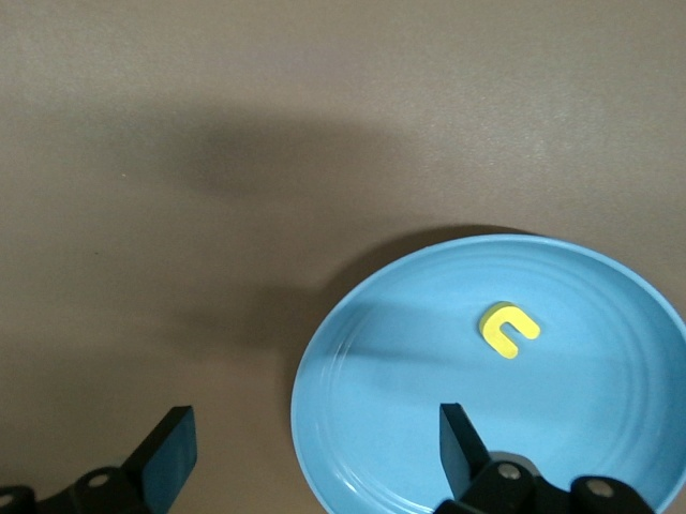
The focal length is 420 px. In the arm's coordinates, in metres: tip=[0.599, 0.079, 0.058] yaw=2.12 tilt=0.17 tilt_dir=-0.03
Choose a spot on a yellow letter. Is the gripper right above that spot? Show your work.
Yellow letter: pixel (493, 330)
Where the gripper would land: (331, 352)
Offset right in the picture ~ 0.081 m
Offset up in the picture ~ 0.013 m
Picture right, in the arm's axes = (cos(yaw), sin(yaw)) = (cos(2.12), sin(2.12)) = (-0.522, 0.853)
Picture up, in the arm's axes = (-sin(yaw), cos(yaw)) = (-0.853, -0.522)
Move = offset right * picture right + offset up * picture up = 0.081 * (-0.522, 0.853) + 0.013 * (-0.853, -0.522) = (-0.053, 0.062) m
Goal = tip + move = (0.599, 0.079) + (-0.053, 0.062) = (0.546, 0.141) m
Distance to move = sqrt((-0.053)**2 + 0.062**2) = 0.082 m
Lined up (within 0.02 m)? 0.082 >= 0.02, so no
